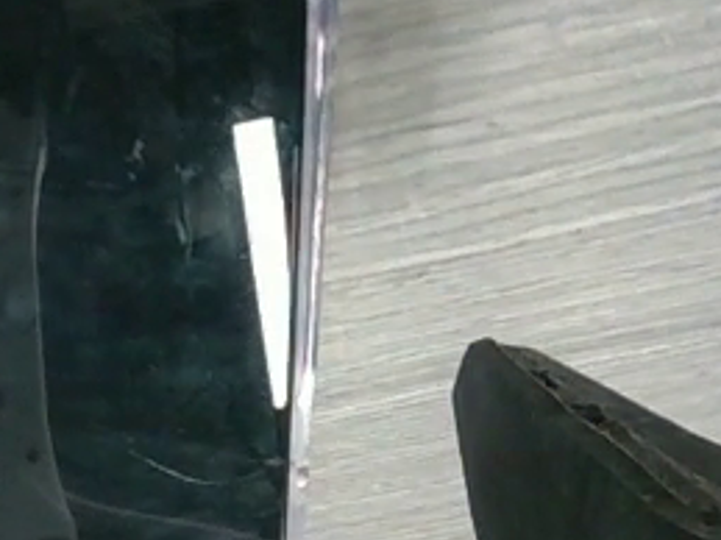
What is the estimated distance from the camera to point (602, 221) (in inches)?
7.41

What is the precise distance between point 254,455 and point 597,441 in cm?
9.4

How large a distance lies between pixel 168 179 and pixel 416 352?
69 mm

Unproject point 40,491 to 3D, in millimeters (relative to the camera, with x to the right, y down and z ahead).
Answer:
(-52, 36, 192)

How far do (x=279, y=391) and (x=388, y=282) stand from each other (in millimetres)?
24

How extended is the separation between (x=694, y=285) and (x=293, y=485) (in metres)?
0.073

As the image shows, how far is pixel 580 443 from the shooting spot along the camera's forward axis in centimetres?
11.5

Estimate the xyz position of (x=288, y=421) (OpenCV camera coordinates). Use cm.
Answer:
(-1.2, 2.4, 19.1)

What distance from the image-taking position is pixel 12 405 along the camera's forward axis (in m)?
0.173

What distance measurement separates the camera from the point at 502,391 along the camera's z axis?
0.138 meters

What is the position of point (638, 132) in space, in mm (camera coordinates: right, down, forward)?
(37, -19, 175)

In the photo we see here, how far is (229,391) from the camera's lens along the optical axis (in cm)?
18.3

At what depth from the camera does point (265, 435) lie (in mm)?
194

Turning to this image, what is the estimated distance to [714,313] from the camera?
8.43 inches

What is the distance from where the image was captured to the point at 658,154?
18.0 centimetres

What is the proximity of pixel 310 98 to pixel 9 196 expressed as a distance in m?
0.039

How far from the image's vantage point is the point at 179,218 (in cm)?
15.4

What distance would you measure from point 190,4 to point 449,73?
42 mm
